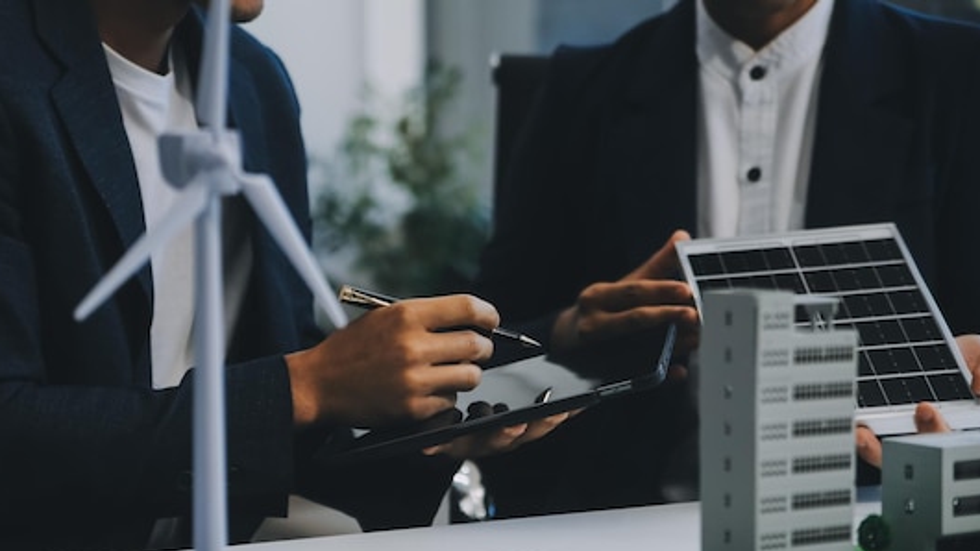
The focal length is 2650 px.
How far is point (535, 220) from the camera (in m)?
2.220
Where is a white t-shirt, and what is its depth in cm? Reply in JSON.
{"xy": [159, 196], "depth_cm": 190.2}
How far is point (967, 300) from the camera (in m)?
2.044
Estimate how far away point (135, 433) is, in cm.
168.7
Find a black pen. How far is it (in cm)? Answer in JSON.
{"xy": [389, 300], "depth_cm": 176.0}
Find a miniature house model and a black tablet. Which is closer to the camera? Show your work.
Miniature house model: pixel (777, 446), depth ≈ 138.6 cm
Black tablet: pixel (529, 392), depth ≈ 170.0 cm
Comparison: 138.6 < 170.0
Closer: miniature house model
